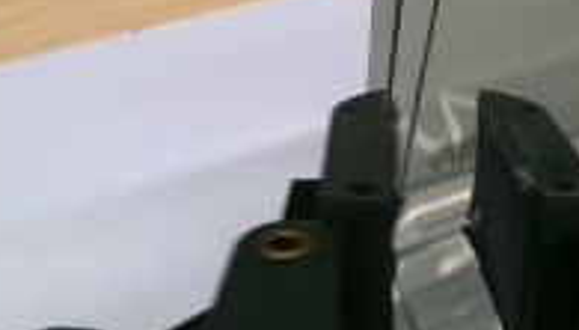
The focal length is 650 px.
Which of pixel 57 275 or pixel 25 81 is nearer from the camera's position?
pixel 57 275

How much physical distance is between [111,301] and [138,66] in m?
0.114

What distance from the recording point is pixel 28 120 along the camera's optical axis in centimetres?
29.6

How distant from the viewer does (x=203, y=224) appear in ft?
0.851

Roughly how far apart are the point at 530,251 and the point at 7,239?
0.233 meters

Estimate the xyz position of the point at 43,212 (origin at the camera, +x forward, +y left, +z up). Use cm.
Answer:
(26.9, 9.4, -1.8)

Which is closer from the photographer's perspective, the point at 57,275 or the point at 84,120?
the point at 57,275

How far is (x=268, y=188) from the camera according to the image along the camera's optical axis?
0.872ft

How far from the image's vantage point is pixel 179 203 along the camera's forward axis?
266 mm

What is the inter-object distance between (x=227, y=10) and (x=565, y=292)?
274 millimetres

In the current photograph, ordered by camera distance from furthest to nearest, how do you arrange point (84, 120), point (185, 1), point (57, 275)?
point (185, 1)
point (84, 120)
point (57, 275)

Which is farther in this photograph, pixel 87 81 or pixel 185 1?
pixel 185 1

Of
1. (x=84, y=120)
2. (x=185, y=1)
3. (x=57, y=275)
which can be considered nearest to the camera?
(x=57, y=275)

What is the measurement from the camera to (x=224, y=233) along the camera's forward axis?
0.256m

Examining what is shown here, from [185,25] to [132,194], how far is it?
0.312 ft

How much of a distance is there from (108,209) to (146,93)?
0.059 meters

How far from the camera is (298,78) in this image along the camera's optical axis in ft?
0.971

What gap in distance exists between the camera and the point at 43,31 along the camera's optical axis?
0.357 metres

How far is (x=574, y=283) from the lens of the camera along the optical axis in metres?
0.074

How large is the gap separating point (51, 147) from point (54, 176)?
0.015 m

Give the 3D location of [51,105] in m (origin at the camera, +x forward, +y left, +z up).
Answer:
(0.300, 0.102, 0.026)

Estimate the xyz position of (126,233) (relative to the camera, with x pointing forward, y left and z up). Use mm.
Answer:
(261, 61, -26)

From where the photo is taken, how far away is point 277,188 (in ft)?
0.870
